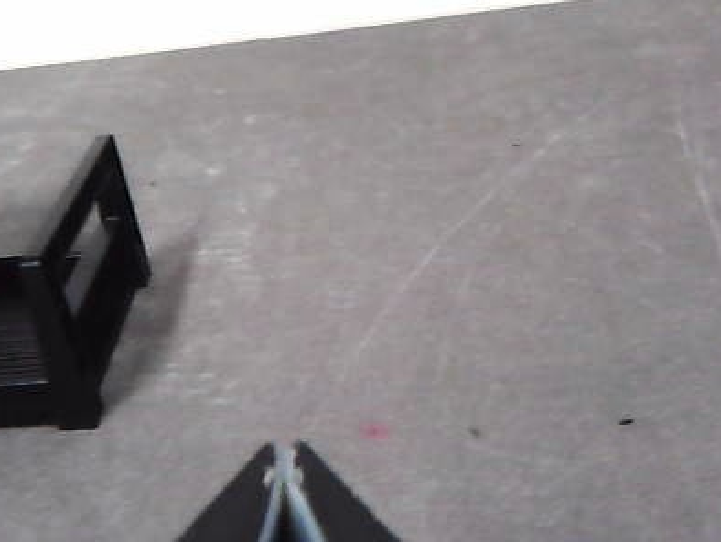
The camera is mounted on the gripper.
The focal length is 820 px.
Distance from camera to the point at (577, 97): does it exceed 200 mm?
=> Yes
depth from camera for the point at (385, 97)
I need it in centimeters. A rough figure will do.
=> Its depth is about 60 cm.
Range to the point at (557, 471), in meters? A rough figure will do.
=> 0.29 m or so.
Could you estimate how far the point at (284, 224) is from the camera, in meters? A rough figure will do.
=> It's 0.45 m away.
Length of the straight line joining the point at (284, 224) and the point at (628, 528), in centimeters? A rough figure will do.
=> Around 25 cm, point to point.
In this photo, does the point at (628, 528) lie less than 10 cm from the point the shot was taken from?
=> No
